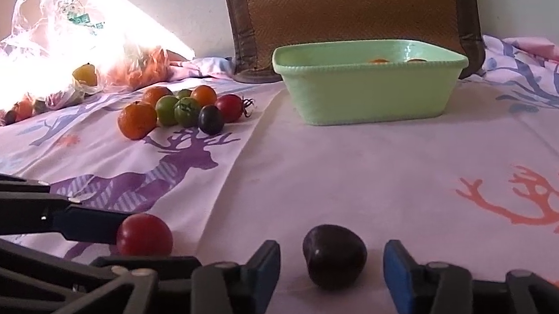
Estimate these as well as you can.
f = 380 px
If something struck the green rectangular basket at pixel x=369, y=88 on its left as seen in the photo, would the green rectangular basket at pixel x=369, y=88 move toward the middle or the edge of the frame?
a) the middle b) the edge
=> b
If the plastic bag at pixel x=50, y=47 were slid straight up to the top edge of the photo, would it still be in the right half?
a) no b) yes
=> a
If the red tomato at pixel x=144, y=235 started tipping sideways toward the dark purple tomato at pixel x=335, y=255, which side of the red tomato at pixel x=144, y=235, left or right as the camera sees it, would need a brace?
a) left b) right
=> b
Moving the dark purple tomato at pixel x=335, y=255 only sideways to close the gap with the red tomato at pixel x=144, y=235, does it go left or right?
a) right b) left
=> b
